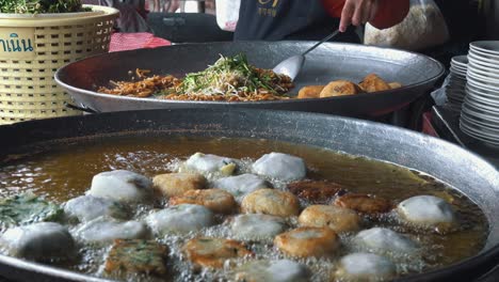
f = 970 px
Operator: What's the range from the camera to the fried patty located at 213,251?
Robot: ~105.8cm
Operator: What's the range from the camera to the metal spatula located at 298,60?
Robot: ~179.0cm
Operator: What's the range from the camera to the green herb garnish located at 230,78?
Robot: ~166.2cm
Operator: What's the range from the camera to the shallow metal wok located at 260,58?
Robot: ~188.1cm
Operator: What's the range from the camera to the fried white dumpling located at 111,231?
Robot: ~109.3cm
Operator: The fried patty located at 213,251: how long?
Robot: ~7.6cm
